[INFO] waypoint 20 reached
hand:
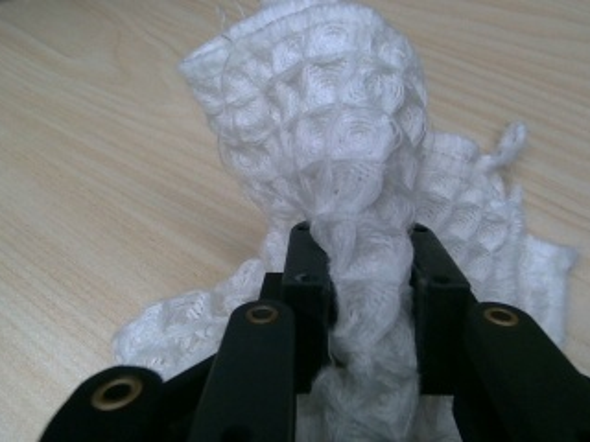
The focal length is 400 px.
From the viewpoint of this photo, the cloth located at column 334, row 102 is 7 cm away.
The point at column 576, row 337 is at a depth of 12 cm.
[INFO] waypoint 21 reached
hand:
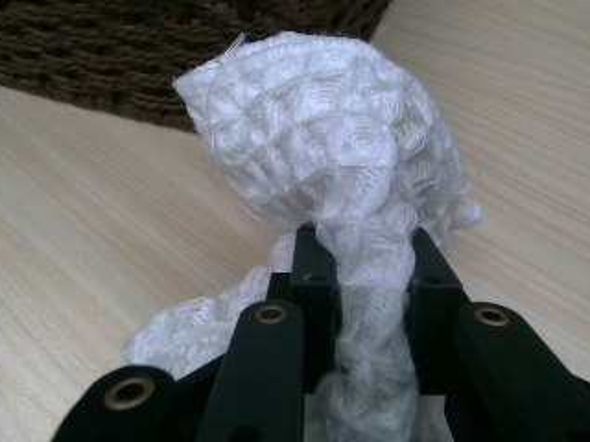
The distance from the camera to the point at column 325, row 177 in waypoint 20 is 7 cm.
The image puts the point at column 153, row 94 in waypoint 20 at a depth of 17 cm.
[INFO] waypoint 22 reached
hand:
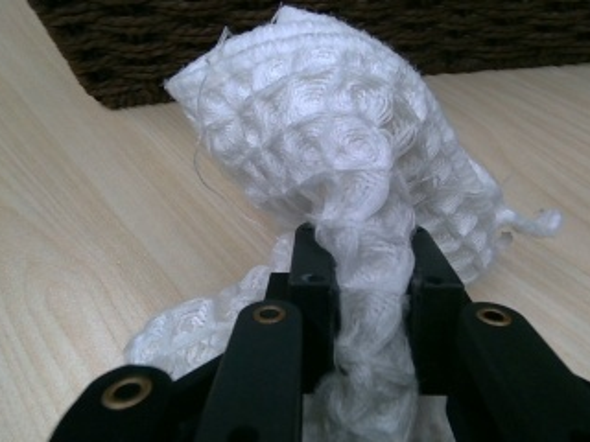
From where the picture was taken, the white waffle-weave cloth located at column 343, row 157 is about 8 cm away.
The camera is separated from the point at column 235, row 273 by 16 cm.
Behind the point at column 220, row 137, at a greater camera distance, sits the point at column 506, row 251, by 6 cm.
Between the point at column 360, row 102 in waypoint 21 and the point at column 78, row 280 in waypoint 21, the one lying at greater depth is the point at column 78, row 280 in waypoint 21.
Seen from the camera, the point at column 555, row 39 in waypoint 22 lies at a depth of 21 cm.
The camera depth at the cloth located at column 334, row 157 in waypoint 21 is 9 cm.
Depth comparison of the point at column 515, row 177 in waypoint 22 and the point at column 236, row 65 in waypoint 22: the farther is the point at column 515, row 177 in waypoint 22.
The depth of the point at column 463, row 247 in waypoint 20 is 10 cm.
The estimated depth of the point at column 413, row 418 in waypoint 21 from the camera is 8 cm.
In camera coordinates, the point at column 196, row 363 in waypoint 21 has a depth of 9 cm.
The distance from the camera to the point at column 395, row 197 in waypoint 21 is 9 cm.
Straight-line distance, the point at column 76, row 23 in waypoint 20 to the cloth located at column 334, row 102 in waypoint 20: 18 cm.
